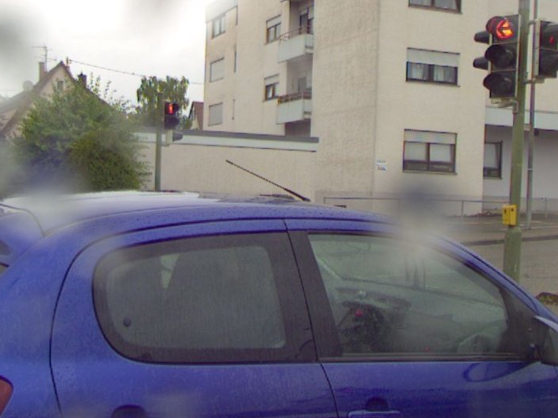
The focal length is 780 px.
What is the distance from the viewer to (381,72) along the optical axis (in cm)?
3001

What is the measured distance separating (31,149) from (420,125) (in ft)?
57.6

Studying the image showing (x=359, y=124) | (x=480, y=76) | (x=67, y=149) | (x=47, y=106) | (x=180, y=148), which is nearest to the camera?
(x=480, y=76)

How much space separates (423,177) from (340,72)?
17.1ft

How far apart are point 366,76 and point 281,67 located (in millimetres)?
7384

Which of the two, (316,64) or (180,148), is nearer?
(180,148)

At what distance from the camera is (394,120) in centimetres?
3028

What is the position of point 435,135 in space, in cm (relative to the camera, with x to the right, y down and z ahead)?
(602, -277, 3131)

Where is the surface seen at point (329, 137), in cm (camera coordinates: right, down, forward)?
(200, -288, 3256)

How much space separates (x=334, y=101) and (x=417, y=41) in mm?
3974

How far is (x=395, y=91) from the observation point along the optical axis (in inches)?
1192

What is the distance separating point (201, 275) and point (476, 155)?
30.2 m

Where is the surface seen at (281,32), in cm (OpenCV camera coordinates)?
(8, -797, 3657)

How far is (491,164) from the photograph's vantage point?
1371 inches

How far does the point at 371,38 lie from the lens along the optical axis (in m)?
29.8

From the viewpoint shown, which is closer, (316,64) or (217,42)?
(316,64)

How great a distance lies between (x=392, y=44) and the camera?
30.1 m

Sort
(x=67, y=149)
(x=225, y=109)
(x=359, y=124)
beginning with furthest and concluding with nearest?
(x=225, y=109) → (x=359, y=124) → (x=67, y=149)

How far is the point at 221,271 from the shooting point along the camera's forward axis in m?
2.91

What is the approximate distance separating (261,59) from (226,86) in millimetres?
9531

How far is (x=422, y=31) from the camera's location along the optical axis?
30.7 m

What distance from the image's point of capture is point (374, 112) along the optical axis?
29933mm

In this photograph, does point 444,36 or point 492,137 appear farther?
point 492,137
